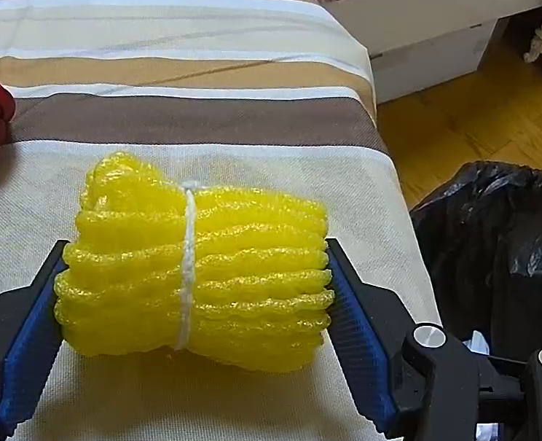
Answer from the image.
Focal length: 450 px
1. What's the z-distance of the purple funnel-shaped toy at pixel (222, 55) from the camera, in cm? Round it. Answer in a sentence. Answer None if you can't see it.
None
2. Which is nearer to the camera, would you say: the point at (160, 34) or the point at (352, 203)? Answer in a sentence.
It looks like the point at (352, 203) is nearer.
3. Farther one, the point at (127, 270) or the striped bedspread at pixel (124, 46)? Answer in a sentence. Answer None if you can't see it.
The striped bedspread at pixel (124, 46) is further away.
